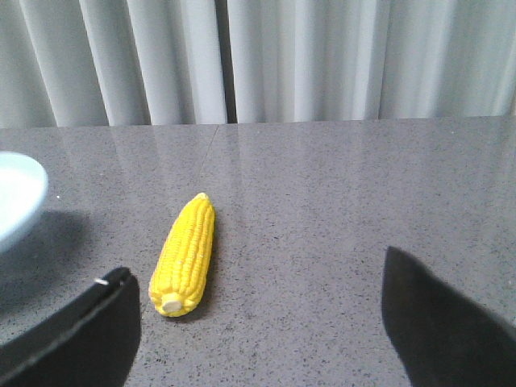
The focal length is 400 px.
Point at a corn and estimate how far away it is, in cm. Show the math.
Position in the image: (184, 254)
Endpoints: (162, 246), (209, 263)
Apparent size = sqrt((209 - 162)^2 + (263 - 246)^2) = 50 px
Physical size ≈ 4.9 cm
Depth = focal length * physical size / apparent size = 400 * 4.9 / 50 = 39.2 cm
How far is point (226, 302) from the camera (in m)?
0.383
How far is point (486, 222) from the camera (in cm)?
46.8
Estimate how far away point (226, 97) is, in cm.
77.8
